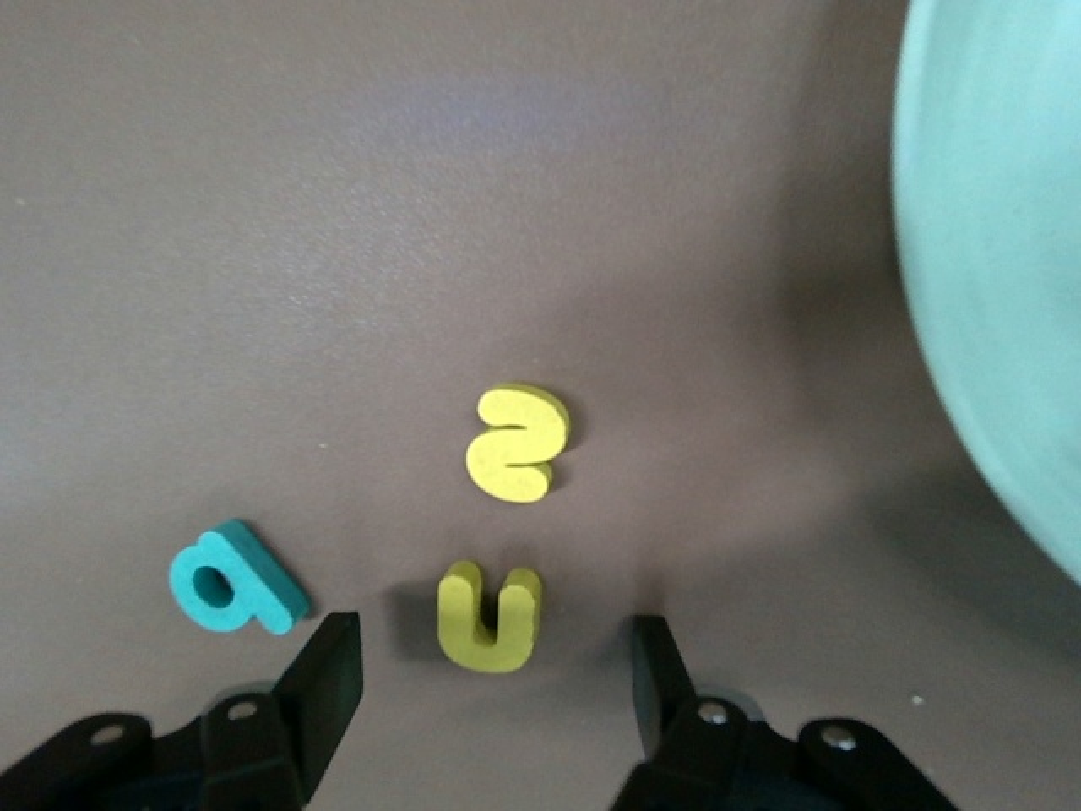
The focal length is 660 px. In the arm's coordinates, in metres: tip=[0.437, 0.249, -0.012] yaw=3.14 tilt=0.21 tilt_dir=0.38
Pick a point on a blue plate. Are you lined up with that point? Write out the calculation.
Blue plate: pixel (988, 83)
Going straight down, the gripper lands at: (501, 646)
Offset right in the picture ≈ 0.092 m
Offset up in the picture ≈ 0.121 m
Picture right, in the arm's axes = (cos(yaw), sin(yaw)) = (cos(3.14), sin(3.14)) = (-1.000, 0.002)
Picture up, in the arm's axes = (-sin(yaw), cos(yaw)) = (-0.002, -1.000)
Move = offset right × picture right + offset up × picture up = 0.092 × (-1.000, 0.002) + 0.121 × (-0.002, -1.000) = (-0.092, -0.121) m
Target = tip + move = (0.437, 0.249) + (-0.092, -0.121) = (0.345, 0.128) m
Distance to move = √((-0.092)² + (-0.121)²) = 0.152 m
Lined up (within 0.02 m)? 0.152 ≥ 0.02, so no
